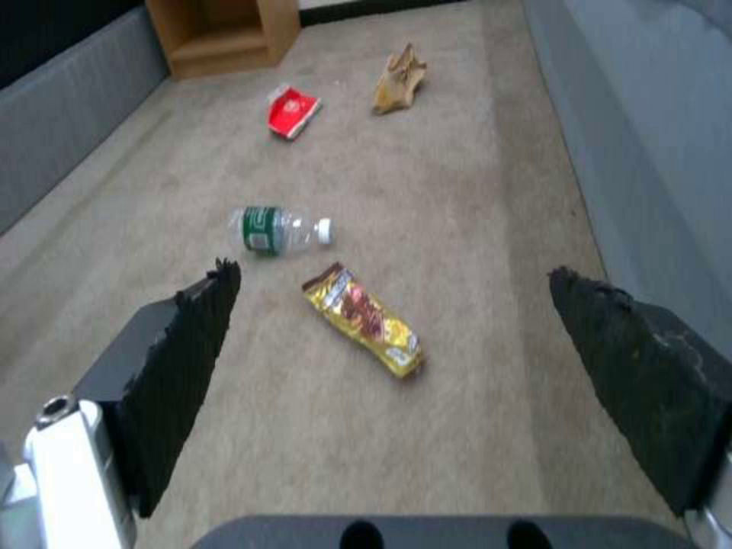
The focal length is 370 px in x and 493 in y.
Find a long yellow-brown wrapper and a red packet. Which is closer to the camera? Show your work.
Long yellow-brown wrapper: pixel (334, 292), depth ≈ 55.0 cm
Red packet: pixel (293, 109), depth ≈ 92.4 cm
Comparison: 55.0 < 92.4
Closer: long yellow-brown wrapper
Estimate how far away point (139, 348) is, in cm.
7.8
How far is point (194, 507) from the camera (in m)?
0.410
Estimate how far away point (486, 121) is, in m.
0.801
